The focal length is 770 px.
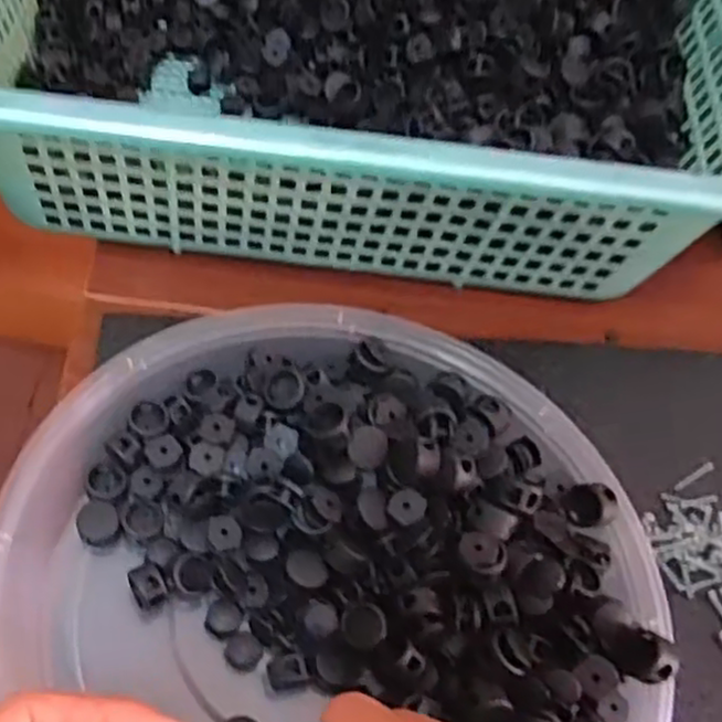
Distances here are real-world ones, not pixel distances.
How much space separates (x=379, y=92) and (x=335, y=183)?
12.7 cm

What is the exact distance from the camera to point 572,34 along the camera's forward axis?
1.470 feet

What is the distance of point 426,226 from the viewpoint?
1.205 ft

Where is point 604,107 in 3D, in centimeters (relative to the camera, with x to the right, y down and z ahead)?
(10.8, -11.3, 42.2)

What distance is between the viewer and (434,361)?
1.093ft

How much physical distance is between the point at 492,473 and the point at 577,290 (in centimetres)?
14.0

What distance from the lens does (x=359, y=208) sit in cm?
35.3

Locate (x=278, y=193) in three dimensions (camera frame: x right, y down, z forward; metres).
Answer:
(-0.039, -0.068, 0.346)

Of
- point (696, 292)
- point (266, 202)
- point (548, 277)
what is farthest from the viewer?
point (696, 292)

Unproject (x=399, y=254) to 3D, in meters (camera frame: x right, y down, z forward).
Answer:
(0.013, -0.046, 0.385)

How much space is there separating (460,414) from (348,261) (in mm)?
110

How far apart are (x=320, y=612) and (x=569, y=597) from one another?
0.086m

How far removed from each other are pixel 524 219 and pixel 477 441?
0.107 metres

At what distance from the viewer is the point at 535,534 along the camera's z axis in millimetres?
290

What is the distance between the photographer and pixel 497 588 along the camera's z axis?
271mm

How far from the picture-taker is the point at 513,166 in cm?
34.0

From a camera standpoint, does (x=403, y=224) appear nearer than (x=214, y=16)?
Yes

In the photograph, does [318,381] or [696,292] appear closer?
[318,381]

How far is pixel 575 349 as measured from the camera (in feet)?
1.324

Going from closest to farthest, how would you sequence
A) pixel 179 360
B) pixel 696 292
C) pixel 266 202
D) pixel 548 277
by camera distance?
pixel 179 360 → pixel 266 202 → pixel 548 277 → pixel 696 292

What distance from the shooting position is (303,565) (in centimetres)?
27.6

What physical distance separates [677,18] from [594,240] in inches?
6.29

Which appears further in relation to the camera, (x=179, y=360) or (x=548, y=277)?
(x=548, y=277)
